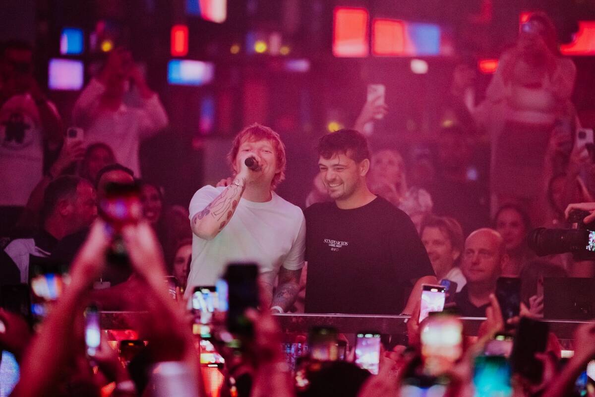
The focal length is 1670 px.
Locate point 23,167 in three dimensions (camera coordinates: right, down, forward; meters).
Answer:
(-1.79, -0.20, 10.96)

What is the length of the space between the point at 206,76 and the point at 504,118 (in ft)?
6.66

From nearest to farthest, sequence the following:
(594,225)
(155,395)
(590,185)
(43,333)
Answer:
(43,333) < (155,395) < (594,225) < (590,185)

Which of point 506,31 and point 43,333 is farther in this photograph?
point 506,31

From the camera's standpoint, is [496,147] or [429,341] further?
[496,147]

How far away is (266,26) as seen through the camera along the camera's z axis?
11.1 meters

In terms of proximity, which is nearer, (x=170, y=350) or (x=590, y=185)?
(x=170, y=350)

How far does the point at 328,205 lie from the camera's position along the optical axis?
984 centimetres

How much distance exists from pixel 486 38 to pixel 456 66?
282mm

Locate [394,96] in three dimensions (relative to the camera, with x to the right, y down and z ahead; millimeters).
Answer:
(644, -677, 11055)

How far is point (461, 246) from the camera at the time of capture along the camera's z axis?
35.8ft

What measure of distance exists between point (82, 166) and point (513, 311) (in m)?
5.98

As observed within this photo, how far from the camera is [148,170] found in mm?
10914

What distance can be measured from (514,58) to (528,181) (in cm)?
82

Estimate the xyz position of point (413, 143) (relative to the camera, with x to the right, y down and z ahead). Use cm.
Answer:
(77, -36, 1102)

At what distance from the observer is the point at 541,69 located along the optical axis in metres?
11.2

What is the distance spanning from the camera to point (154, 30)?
1098 centimetres

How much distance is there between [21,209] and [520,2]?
11.7ft

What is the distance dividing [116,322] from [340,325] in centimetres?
101

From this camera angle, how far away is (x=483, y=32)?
11.1 m

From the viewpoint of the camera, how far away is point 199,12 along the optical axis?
11.1 metres

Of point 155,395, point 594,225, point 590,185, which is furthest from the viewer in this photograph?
point 590,185

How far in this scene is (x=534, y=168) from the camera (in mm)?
11133
